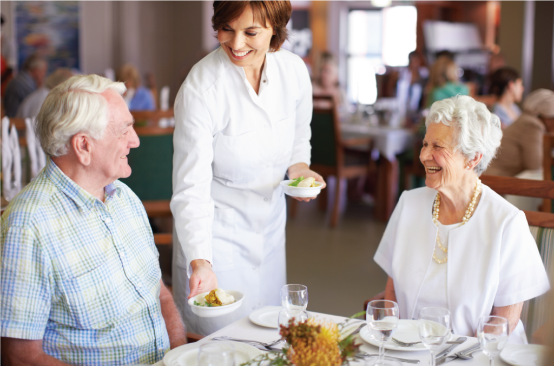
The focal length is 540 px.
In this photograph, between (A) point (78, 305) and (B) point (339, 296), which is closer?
(A) point (78, 305)

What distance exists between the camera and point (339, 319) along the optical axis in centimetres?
154

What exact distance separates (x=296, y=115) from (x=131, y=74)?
5123 millimetres

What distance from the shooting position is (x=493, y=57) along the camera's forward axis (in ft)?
25.0

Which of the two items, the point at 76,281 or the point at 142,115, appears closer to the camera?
the point at 76,281

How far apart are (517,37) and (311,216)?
4334mm

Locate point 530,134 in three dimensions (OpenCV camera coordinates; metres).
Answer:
(1.79, -0.34, 3.83)

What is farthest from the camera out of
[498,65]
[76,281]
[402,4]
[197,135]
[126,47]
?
[402,4]

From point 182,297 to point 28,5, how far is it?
7.97 meters

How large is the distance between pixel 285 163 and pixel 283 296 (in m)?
0.82

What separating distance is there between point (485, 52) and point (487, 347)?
10.8 metres

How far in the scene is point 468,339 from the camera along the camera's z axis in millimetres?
1415

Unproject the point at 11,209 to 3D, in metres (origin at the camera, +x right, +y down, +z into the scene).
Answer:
(-0.65, 0.07, 1.33)

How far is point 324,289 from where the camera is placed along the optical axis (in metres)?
3.87

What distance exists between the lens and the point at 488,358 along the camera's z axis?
1305 mm

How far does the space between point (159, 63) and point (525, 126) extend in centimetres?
703

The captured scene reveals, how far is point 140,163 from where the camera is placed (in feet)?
11.1

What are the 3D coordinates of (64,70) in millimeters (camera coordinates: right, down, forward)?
(-2012, -1064, 5129)

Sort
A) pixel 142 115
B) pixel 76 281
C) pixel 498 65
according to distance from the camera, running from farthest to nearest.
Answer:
pixel 498 65 > pixel 142 115 > pixel 76 281

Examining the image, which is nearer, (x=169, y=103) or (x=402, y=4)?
(x=169, y=103)

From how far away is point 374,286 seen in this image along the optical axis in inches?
155

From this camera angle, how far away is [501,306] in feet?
5.65

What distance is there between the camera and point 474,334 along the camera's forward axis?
69.1 inches
